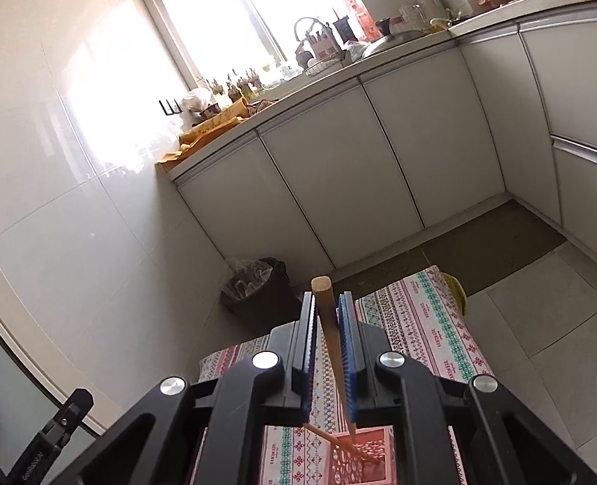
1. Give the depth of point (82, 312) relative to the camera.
52.9 cm
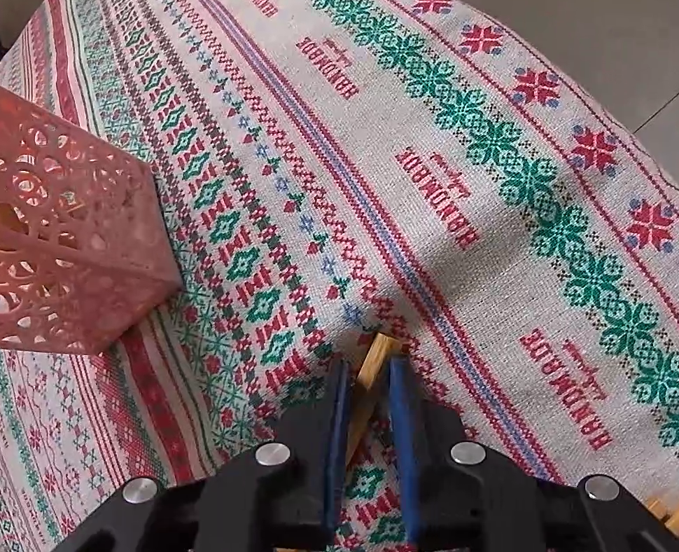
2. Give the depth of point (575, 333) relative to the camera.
10.3 cm
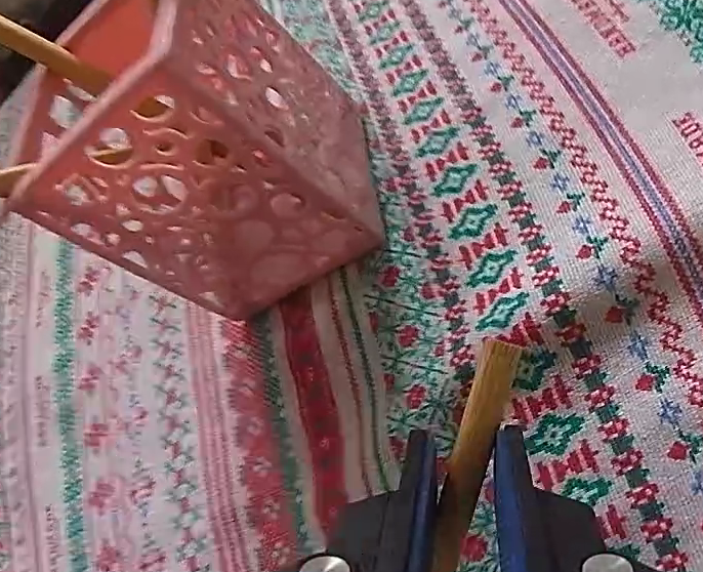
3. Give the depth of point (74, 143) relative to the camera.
13.8 cm
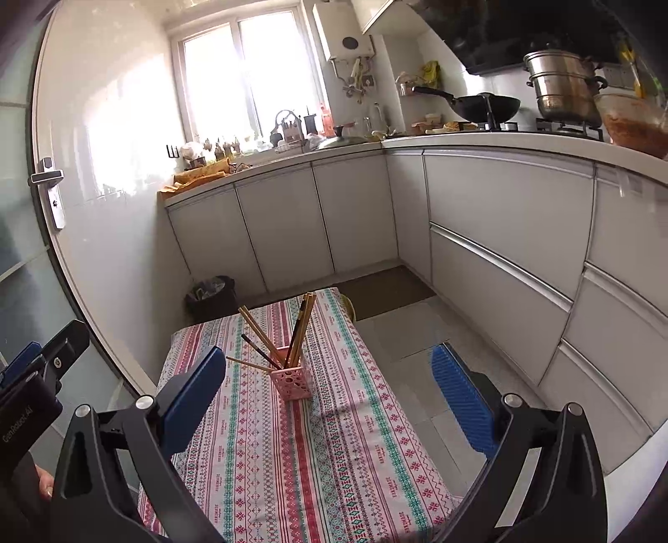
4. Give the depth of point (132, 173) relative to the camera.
79.7 cm
